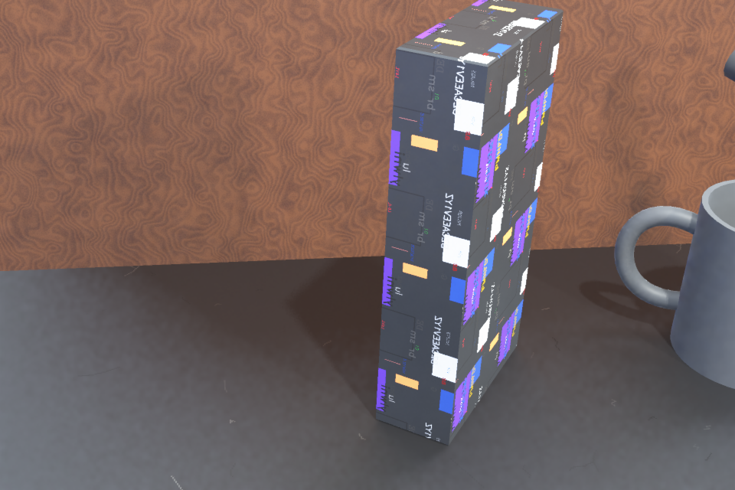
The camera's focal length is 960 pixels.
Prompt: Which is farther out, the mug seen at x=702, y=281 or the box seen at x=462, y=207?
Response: The mug.

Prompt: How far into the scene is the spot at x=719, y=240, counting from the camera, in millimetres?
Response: About 452 millimetres.

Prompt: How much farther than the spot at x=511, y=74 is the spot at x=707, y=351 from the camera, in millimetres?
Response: About 105 millimetres.

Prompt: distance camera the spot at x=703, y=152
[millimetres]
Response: About 684 millimetres.

